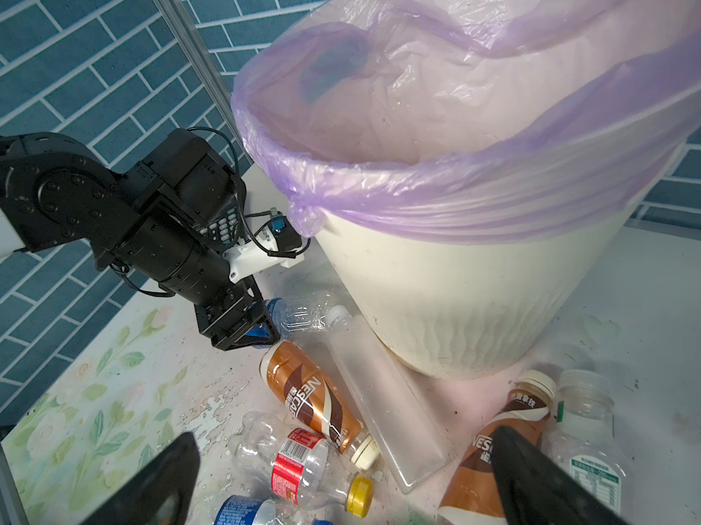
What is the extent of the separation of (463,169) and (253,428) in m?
0.351

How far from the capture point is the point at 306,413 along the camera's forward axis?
318mm

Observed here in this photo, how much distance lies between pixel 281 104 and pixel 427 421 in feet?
0.956

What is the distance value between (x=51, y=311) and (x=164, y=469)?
68.3cm

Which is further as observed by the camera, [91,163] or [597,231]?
[91,163]

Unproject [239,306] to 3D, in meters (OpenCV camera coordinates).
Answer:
(-0.122, 0.046, 0.318)

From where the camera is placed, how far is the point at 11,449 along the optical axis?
1.503 feet

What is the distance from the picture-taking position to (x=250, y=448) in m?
0.323

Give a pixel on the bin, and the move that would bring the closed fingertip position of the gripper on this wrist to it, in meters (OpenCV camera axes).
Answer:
[459, 295], offset (0.069, -0.036, 0.087)

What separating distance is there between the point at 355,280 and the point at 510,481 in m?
0.153

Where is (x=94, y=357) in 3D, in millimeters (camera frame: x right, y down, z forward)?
(-471, 164, 522)

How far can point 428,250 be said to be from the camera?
146mm

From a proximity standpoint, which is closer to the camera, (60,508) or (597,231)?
(597,231)

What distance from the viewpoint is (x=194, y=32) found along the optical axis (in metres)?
0.596

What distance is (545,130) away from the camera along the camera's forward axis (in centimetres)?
9.8

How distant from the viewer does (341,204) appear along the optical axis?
0.425 feet

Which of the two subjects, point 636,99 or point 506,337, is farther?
point 506,337

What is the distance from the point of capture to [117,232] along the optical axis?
0.231m
